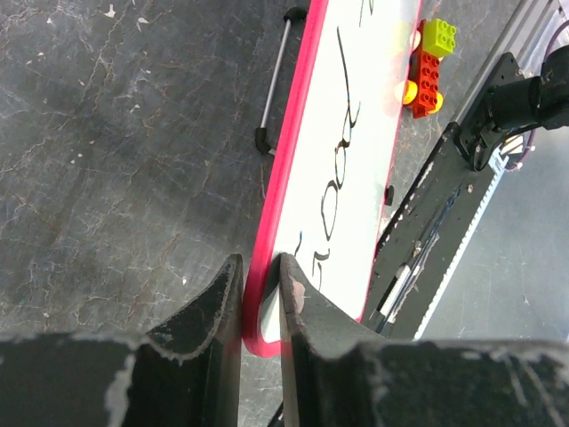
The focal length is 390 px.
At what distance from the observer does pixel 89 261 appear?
11.40 inches

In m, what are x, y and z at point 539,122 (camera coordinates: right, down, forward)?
(0.328, -0.118, 0.510)

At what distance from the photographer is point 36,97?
0.889ft

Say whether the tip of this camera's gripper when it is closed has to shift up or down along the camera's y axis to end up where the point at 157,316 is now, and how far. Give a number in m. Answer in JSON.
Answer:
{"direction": "down", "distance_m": 0.067}

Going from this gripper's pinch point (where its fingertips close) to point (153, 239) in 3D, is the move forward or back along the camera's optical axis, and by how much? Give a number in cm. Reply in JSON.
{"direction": "forward", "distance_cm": 16.7}

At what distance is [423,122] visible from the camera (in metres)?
0.50

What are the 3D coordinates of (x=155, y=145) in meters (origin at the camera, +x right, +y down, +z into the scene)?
(-0.109, -0.057, 0.317)

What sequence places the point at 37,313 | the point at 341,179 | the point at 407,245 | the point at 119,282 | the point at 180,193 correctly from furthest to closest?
the point at 407,245, the point at 180,193, the point at 119,282, the point at 37,313, the point at 341,179

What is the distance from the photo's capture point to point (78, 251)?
0.28m

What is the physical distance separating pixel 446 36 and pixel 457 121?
127 millimetres

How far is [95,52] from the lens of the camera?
29.3 centimetres

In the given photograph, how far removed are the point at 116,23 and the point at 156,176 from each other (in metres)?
0.13

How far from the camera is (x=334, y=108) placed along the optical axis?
185mm

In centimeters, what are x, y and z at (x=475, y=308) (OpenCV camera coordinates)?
(26.9, 13.4, 55.6)

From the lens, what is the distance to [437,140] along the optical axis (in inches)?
20.43

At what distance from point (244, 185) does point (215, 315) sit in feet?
0.92

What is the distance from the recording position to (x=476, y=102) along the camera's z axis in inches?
21.77

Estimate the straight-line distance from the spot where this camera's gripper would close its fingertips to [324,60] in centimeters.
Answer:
8.6

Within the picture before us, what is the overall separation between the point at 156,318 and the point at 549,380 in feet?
1.05

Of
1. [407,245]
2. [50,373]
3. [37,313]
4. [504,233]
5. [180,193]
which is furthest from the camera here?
[504,233]

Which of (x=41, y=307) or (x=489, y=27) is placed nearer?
(x=41, y=307)

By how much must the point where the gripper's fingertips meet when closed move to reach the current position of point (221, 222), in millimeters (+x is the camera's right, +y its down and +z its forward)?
(-48, -10, 201)

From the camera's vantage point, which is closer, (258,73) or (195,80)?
(195,80)

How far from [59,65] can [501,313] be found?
0.64 metres

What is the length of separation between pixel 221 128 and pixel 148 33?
9.8 cm

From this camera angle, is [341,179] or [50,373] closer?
[50,373]

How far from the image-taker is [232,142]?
0.36 metres
